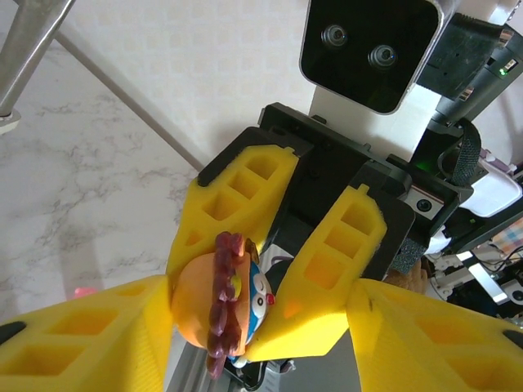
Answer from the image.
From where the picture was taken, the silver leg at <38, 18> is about 0.286 m away.
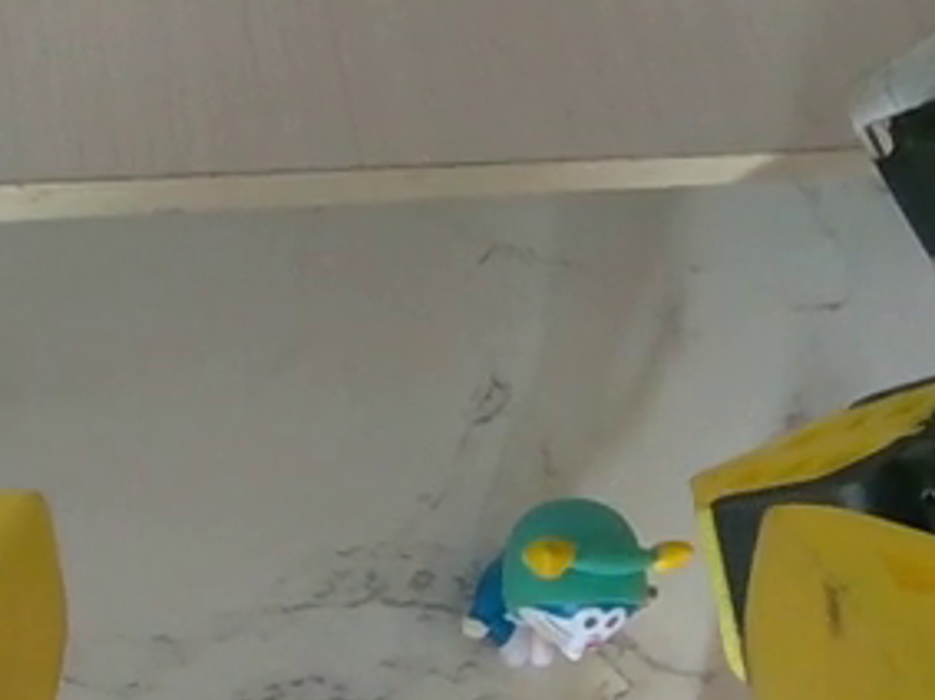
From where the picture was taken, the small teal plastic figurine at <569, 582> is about 0.243 m away.
